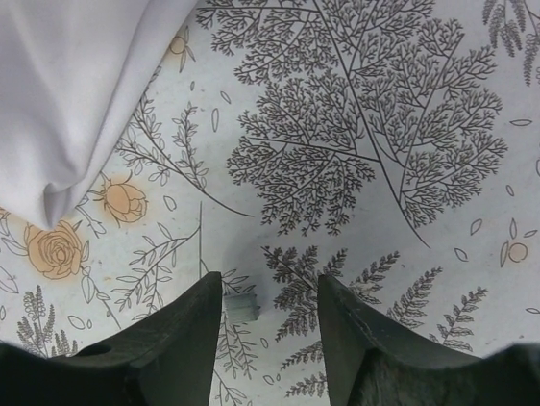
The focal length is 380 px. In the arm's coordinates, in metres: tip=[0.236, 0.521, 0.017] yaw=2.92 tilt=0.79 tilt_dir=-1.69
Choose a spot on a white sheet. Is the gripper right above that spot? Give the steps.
White sheet: at (54, 72)
Going straight down, the gripper lands at: (270, 278)
Error right in the picture ≈ -0.083 m
Error up in the picture ≈ 0.082 m
Picture right, in the arm's axes = (cos(yaw), sin(yaw)) = (cos(2.92), sin(2.92)) = (-0.976, 0.220)
Picture up, in the arm's axes = (-sin(yaw), cos(yaw)) = (-0.220, -0.976)
Move = error right × picture right + error up × picture up = -0.083 × (-0.976, 0.220) + 0.082 × (-0.220, -0.976) = (0.063, -0.098) m
Target = tip + move = (0.236, 0.521) + (0.063, -0.098) = (0.299, 0.423) m
Length of the move = √(0.063² + (-0.098)²) = 0.117 m
Lined up (within 0.02 m)? 0.117 ≥ 0.02, so no
